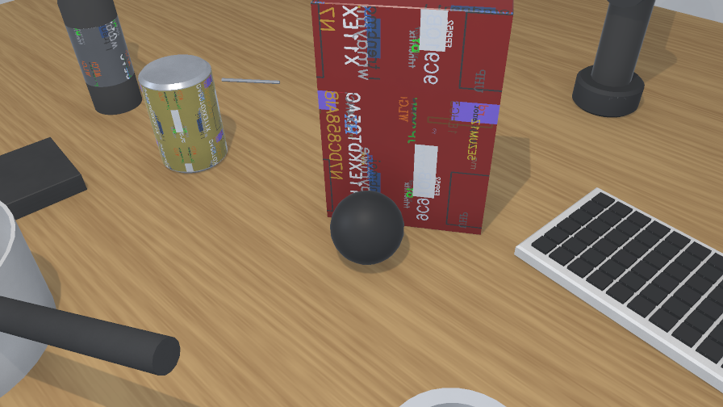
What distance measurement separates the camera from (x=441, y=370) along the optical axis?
1.490 ft

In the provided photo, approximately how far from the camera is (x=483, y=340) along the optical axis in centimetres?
47.5

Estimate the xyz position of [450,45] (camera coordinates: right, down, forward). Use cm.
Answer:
(6.8, -12.1, 45.2)

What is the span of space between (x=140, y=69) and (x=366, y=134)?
18.93 inches

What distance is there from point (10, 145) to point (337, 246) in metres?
0.453

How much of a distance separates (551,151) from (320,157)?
0.263m

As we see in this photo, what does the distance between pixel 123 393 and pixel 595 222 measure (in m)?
0.433

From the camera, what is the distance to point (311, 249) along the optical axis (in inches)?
22.01

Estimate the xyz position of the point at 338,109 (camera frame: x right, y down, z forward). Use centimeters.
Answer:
(-2.0, -8.1, 50.9)

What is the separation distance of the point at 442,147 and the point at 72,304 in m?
0.350

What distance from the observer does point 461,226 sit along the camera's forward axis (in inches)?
22.28

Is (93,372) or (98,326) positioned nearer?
(98,326)

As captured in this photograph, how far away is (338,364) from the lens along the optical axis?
460 mm

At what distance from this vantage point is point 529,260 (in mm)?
532

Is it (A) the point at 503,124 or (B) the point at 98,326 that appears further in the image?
(A) the point at 503,124

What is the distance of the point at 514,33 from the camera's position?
914 mm

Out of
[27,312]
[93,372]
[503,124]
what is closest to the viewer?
[27,312]

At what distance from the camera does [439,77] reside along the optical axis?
47.1 cm

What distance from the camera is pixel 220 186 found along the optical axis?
0.636 meters

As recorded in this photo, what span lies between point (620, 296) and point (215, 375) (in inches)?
13.07

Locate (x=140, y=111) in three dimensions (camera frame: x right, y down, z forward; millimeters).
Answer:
(-285, -119, 760)

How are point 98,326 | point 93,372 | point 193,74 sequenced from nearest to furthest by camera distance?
point 98,326
point 93,372
point 193,74

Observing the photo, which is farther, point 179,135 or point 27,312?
point 179,135
